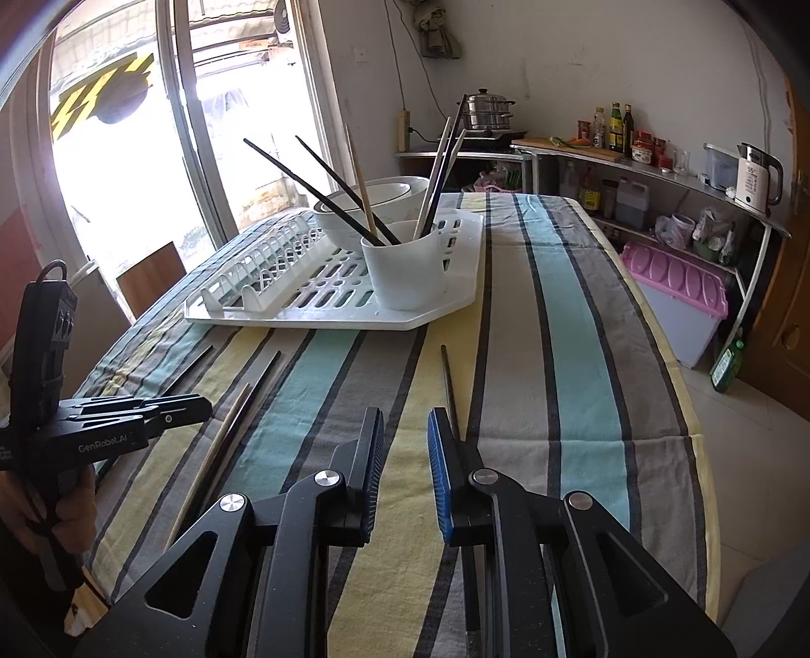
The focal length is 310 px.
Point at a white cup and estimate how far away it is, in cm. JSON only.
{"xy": [406, 273], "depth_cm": 25.0}
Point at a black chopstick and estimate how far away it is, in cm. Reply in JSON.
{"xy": [327, 202], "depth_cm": 25.1}
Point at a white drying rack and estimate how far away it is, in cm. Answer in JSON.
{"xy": [291, 277], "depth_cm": 36.7}
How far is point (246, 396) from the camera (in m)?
0.234
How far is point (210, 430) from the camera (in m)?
0.211
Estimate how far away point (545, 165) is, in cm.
108.7
